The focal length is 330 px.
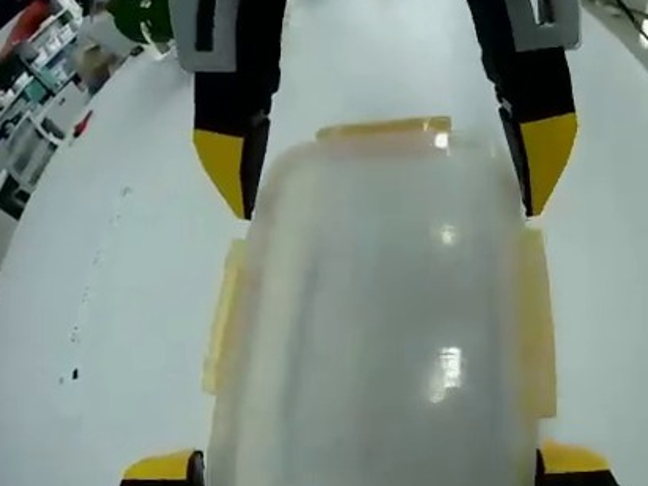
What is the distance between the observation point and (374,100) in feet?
0.888

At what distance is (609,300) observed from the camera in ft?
0.436

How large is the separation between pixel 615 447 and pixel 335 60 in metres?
0.405

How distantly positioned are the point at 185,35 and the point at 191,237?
0.188 meters

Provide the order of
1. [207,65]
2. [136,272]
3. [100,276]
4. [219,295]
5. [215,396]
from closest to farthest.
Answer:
1. [207,65]
2. [215,396]
3. [219,295]
4. [136,272]
5. [100,276]

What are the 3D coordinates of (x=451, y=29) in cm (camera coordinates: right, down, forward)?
(13.5, -25.7, 31.2)

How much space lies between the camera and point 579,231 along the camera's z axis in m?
0.158

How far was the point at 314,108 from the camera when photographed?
29.0 centimetres

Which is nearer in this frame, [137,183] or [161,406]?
[161,406]

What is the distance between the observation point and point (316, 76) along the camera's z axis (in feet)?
1.057

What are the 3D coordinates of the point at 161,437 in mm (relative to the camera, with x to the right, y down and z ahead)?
(-117, 126, 181)

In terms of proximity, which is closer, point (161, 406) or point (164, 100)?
point (161, 406)

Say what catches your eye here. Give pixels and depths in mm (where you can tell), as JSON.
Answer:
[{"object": "container", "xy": [380, 365]}, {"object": "yellow latches", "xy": [226, 319]}, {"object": "white table", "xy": [89, 328], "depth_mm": 261}]

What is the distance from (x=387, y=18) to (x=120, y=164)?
400 millimetres

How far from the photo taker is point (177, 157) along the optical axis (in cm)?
33.3

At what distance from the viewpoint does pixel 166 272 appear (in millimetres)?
250

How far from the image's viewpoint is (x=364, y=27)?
363 mm

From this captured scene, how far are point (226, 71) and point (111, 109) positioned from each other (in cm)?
70.6
